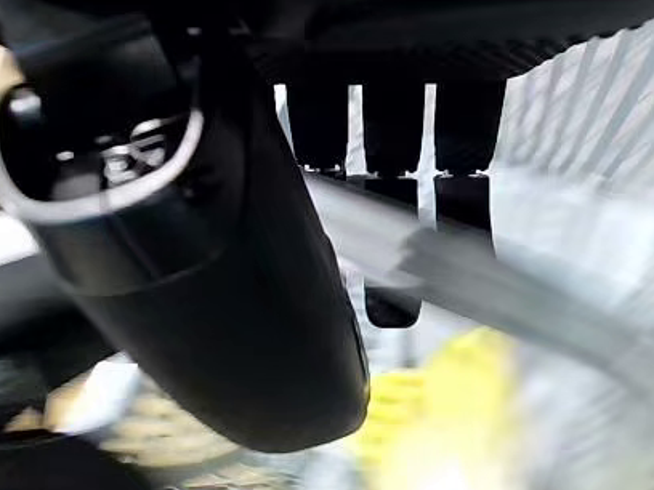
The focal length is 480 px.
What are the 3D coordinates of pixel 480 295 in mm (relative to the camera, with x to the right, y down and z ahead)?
(47, 16, 146)

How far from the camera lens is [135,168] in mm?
51

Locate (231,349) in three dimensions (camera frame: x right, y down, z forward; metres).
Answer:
(-0.014, 0.015, 0.070)

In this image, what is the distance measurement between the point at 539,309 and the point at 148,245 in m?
0.15

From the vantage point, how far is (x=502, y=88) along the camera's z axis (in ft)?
0.37

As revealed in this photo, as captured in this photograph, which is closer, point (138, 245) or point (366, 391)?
point (138, 245)

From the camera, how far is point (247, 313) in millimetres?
66

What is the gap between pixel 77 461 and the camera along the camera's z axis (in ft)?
0.41

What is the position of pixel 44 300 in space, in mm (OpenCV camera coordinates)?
(-70, 14, 125)

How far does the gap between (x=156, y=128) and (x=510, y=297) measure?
12.7 cm

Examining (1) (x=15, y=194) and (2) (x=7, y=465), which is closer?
(1) (x=15, y=194)

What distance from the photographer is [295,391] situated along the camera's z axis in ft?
0.27

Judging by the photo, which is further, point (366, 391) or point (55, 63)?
point (366, 391)

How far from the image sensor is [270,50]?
2.56 inches

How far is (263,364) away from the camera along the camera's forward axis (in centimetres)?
7.5

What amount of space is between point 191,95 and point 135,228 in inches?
0.60

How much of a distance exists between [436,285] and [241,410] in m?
0.08

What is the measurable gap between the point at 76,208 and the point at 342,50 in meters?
0.04

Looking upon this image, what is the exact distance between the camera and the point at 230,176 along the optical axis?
5.3 cm

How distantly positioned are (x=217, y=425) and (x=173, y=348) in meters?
0.03

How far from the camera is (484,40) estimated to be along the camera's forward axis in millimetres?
68
